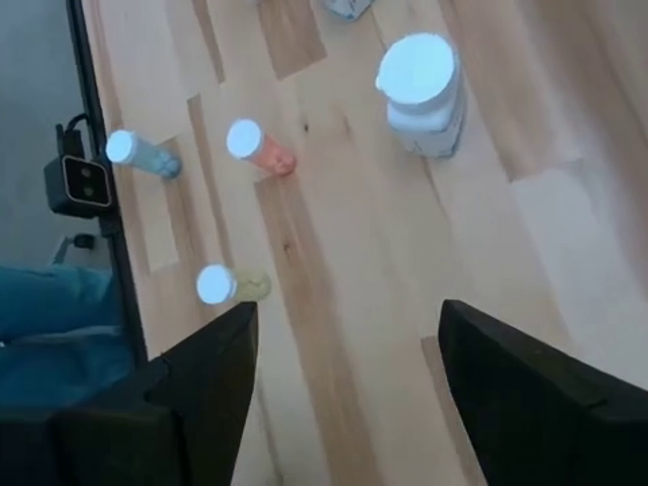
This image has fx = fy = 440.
Camera's-eye view: which sideways move, right or left, would carry the gripper clear of the small bottle at pixel (x=130, y=150)?
Answer: right
Would it be a mistake to describe the small bottle at pixel (x=130, y=150) as being to the left of the white bottle at pixel (x=420, y=76) in this photo?
Answer: no
